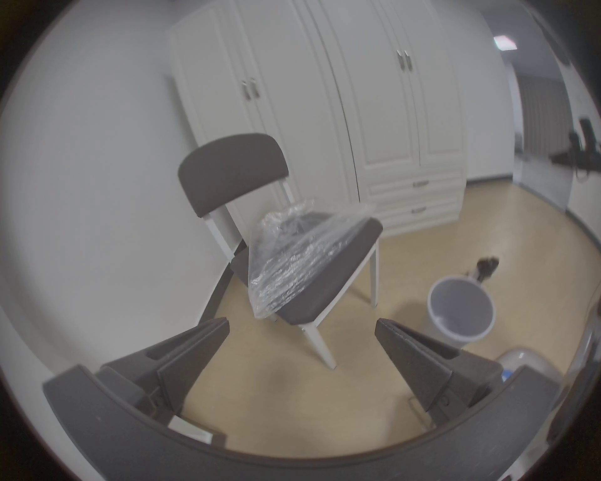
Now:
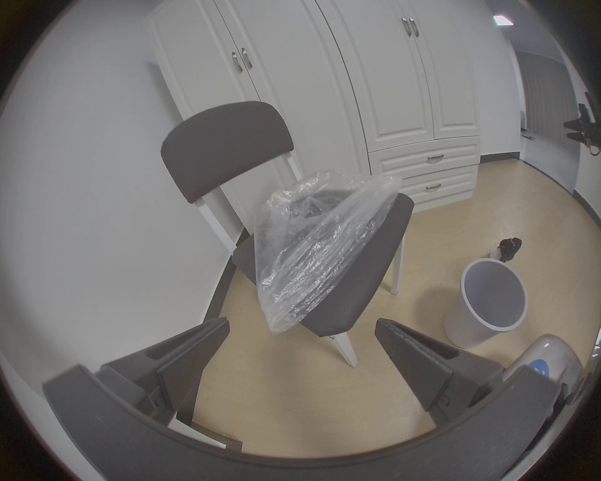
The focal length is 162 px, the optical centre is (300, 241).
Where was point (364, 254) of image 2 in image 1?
[330, 266]
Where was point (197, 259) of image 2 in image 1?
[198, 264]
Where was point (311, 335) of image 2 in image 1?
[295, 340]
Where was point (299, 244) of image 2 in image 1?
[280, 256]
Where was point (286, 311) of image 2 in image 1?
[267, 303]
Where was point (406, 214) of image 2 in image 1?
[373, 237]
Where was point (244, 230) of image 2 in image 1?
[242, 242]
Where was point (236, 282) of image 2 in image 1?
[232, 288]
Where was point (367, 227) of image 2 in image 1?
[334, 246]
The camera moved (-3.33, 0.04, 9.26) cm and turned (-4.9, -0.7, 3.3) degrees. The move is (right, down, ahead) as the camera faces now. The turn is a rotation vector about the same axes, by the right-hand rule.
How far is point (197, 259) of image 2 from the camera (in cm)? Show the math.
In image 1: (198, 264)
Lens distortion: too large to triangulate
Depth by eye ≈ 81.5 cm
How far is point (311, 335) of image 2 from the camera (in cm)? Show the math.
In image 1: (295, 340)
Lens distortion: too large to triangulate
Depth by eye ≈ 60.1 cm
